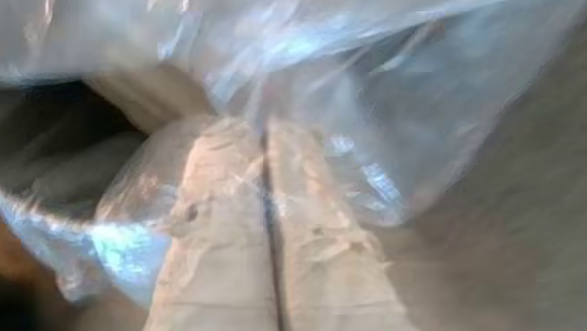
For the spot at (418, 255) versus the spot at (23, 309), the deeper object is the spot at (23, 309).
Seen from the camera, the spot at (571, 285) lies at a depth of 19.0 inches.
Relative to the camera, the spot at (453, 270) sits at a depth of 19.8 inches.
